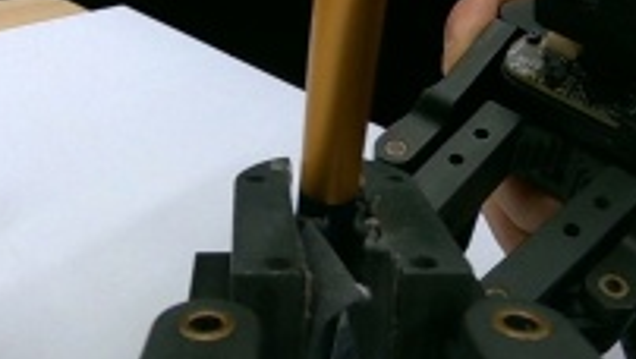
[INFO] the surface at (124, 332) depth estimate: 296 millimeters.
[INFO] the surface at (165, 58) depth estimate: 559 millimeters.
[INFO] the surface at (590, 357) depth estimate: 68 millimeters.
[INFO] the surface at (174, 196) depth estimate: 396 millimeters.
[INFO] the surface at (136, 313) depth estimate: 308 millimeters.
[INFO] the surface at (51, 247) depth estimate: 328 millimeters.
